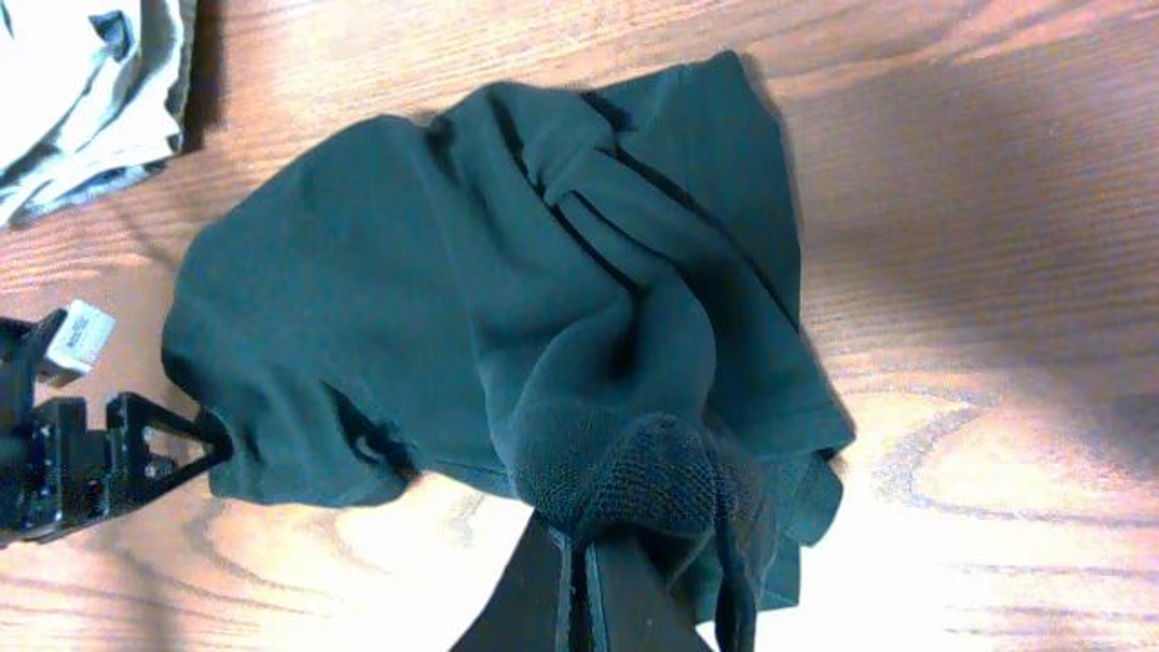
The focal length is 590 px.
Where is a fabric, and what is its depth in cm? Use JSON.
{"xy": [484, 306], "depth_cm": 34.8}
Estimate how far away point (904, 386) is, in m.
0.287
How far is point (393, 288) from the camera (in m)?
0.374
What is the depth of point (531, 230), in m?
0.350
